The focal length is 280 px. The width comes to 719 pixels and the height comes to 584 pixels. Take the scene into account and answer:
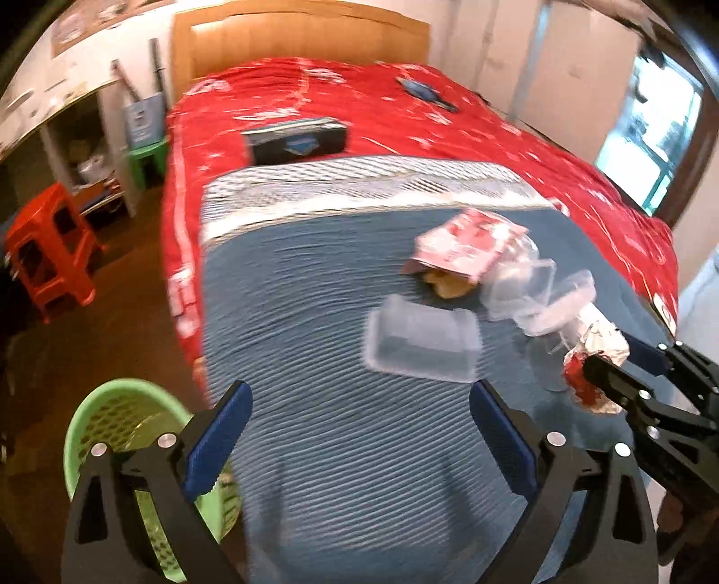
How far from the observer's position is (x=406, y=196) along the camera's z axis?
369 mm

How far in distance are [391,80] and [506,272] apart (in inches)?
55.21

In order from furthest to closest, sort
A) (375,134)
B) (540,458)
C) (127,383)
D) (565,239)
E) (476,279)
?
(375,134) → (565,239) → (127,383) → (476,279) → (540,458)

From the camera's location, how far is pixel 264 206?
1.022 feet

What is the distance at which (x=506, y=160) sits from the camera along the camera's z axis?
24.08 inches

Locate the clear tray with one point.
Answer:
[423,344]

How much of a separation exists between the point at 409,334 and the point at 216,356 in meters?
0.154

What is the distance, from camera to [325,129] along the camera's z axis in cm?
39.6

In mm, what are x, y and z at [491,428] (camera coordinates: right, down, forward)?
(48, 45, 85)

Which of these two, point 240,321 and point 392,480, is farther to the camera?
point 240,321

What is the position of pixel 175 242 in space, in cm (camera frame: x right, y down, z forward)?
(-26.2, -8.9, 32.5)

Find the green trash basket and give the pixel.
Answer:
(104, 418)

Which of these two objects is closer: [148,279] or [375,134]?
[375,134]

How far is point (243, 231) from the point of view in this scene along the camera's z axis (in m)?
0.281

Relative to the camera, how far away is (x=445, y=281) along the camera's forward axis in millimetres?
253

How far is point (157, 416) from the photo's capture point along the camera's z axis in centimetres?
36.0

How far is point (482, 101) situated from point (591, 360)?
72.58 inches

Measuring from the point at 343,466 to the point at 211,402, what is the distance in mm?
116

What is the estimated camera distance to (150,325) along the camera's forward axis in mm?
734
